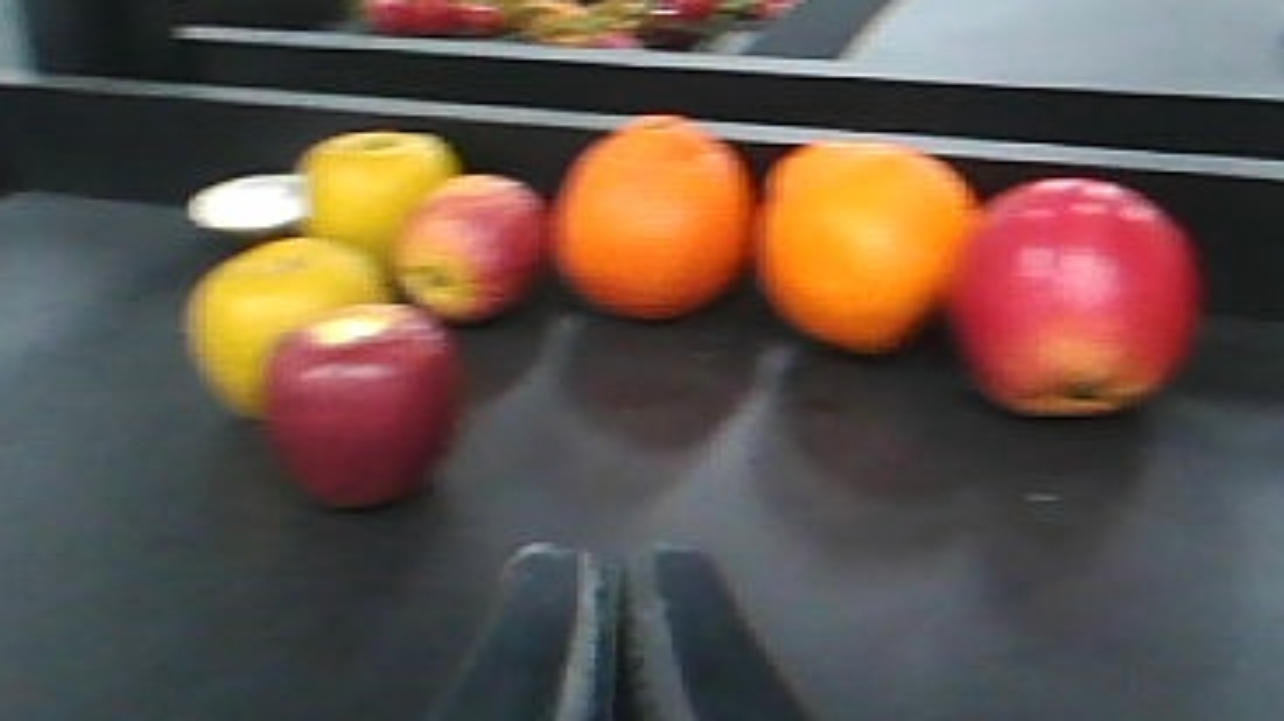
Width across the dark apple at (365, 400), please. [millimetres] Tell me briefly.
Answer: About 76 millimetres, judging by the image.
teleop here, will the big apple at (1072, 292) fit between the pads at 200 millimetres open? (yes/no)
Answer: yes
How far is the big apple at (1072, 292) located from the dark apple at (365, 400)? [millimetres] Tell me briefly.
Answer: Close to 277 millimetres.
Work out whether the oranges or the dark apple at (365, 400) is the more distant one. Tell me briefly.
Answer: The more distant is the oranges.
